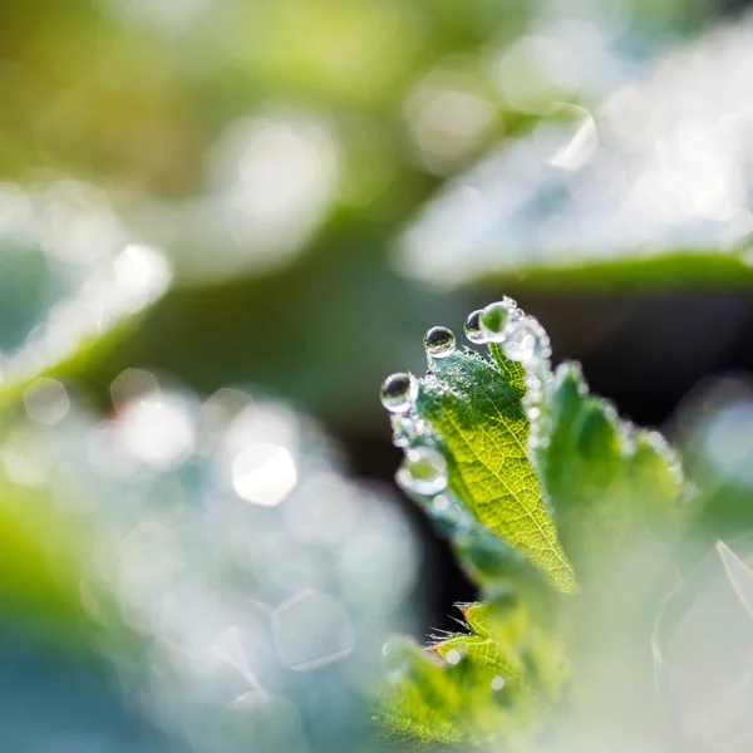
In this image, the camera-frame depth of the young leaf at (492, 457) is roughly six centimetres.
